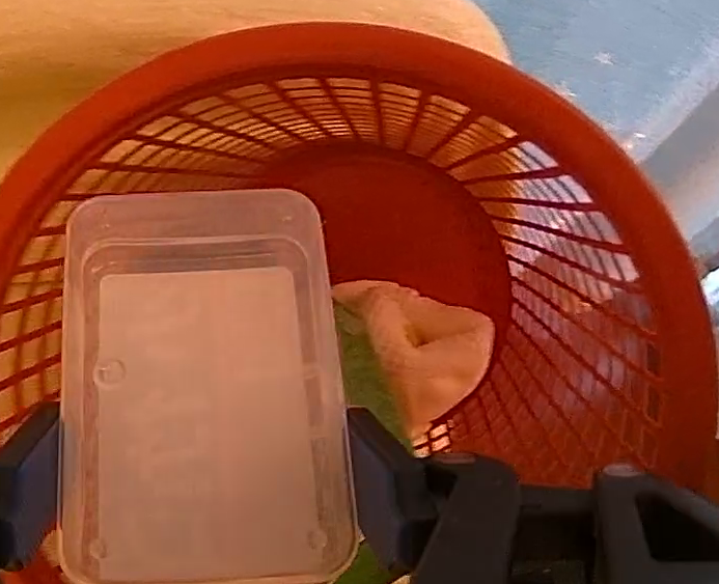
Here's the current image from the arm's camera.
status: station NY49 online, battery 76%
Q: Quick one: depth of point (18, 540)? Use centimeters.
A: Estimated at 10.5 cm.
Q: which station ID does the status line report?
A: NY49
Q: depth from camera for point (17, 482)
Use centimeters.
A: 11.0 cm, roughly.
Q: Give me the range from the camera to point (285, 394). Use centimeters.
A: 15.2 cm.
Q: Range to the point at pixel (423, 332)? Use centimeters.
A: I'd say 34.3 cm.
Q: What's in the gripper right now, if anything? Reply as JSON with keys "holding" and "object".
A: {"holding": true, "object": "clear rectangular plastic container"}
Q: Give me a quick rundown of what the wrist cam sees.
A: The camera is looking down into a round red plastic basket with slatted sides. A clear rectangular plastic container is between the black gripper fingers, with something peach-coloured and something green behind it in the basket. Outside the basket there's a yellowish surface on the left and a light blue area at top right.
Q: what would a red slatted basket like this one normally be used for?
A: It's normally used for holding or carrying loose items such as laundry.
